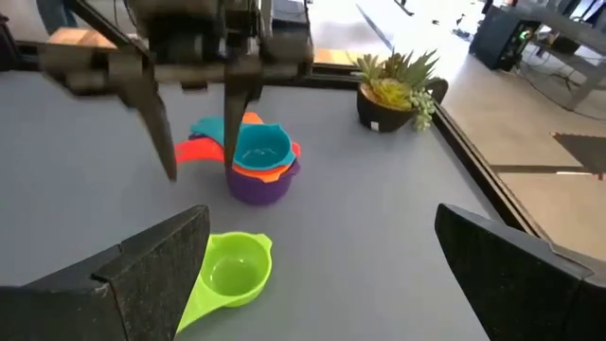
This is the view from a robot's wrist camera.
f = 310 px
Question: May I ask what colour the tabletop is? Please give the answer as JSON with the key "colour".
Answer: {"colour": "grey"}

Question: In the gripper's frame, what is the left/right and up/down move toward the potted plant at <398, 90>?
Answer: I'd say 13.4 centimetres to the right and 0.7 centimetres up.

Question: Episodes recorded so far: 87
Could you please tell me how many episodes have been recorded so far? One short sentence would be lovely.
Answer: So far, 87 episodes have been recorded.

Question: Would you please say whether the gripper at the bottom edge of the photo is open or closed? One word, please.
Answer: Open

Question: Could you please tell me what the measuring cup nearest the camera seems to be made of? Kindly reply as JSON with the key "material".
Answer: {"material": "plastic"}

